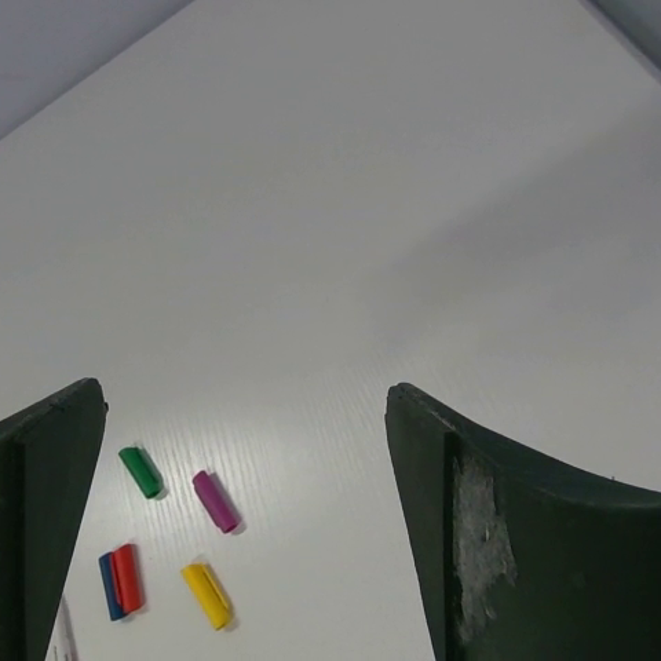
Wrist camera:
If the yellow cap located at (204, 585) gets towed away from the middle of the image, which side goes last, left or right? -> right
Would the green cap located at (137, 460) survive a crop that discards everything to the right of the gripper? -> yes
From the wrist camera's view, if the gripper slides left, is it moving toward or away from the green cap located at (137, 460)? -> toward
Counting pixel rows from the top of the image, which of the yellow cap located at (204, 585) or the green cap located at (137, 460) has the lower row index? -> the green cap
